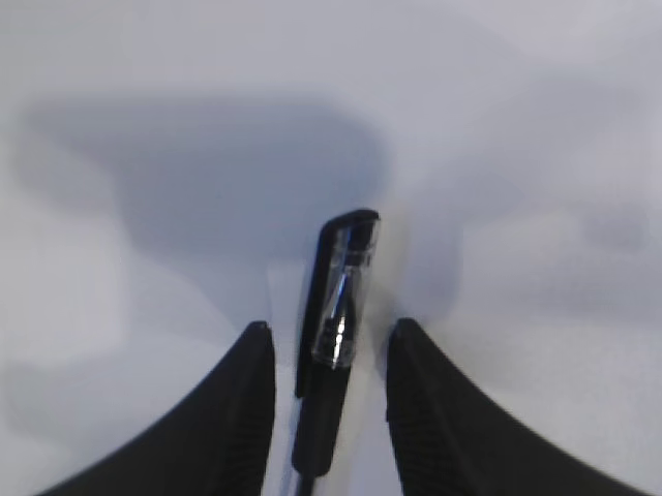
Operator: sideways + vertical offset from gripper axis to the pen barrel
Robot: left 0.1 centimetres; down 1.1 centimetres
